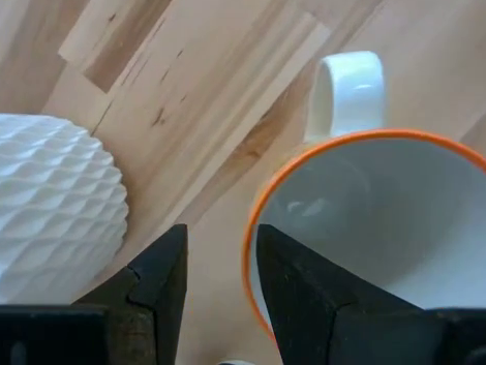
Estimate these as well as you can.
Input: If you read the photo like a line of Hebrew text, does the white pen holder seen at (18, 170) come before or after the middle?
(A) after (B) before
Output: (A) after
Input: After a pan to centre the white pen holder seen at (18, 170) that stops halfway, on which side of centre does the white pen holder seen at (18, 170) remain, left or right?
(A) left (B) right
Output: (A) left
